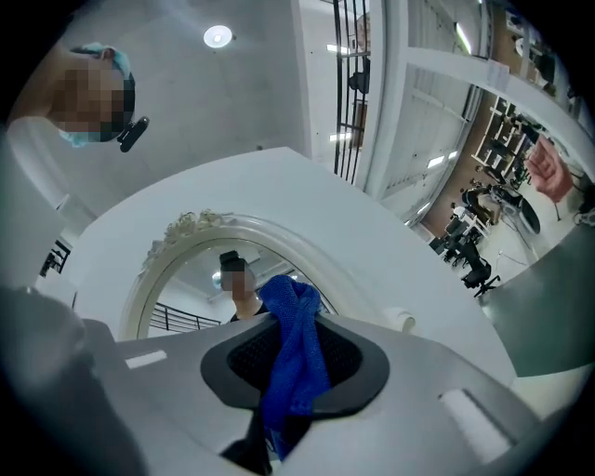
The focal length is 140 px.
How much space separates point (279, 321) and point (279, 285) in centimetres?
2.7

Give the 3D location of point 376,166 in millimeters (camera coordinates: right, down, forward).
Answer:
(1360, -1254, 2055)

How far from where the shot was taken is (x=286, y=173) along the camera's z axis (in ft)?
1.62

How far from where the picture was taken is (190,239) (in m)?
0.30

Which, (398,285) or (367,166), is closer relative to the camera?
(398,285)

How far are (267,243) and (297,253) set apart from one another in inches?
2.86

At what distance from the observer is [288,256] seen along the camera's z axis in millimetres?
253

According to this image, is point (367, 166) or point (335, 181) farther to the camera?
point (367, 166)

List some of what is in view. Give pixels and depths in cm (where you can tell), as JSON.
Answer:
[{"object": "mirror", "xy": [201, 278]}, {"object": "blue cloth", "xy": [293, 357], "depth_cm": 7.6}]

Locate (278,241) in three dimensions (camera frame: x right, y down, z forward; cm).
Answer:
(-3.5, 0.2, 25.6)

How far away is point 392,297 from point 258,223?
28.0 centimetres

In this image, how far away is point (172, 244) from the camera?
0.935 feet

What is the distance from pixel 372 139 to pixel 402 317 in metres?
2.56

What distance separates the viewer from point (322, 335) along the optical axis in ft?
0.27

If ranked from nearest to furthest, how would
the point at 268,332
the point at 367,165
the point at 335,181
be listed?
the point at 268,332
the point at 335,181
the point at 367,165

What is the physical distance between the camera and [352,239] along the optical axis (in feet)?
0.91

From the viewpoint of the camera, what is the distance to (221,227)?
0.979 feet

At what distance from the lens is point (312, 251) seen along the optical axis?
0.765 ft
